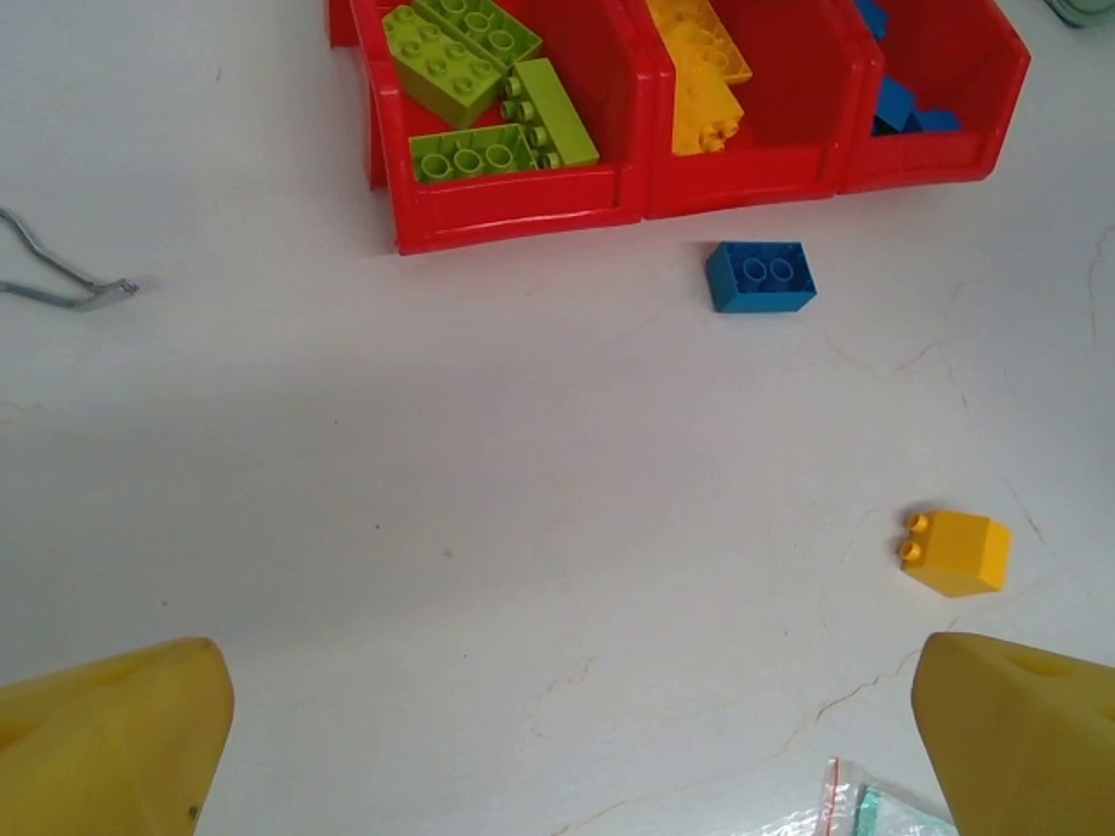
(1) Suppose a light puff of air blows the yellow lego near (959, 552) slightly toward the camera's right. Do the yellow lego near (959, 552) and the blue lego near (753, 277) end up further apart or closer together?
Solution: further apart
(2) Suppose the planner flips the frame vertically. Which side, left or right, holds the blue lego near (753, 277)?
Solution: right
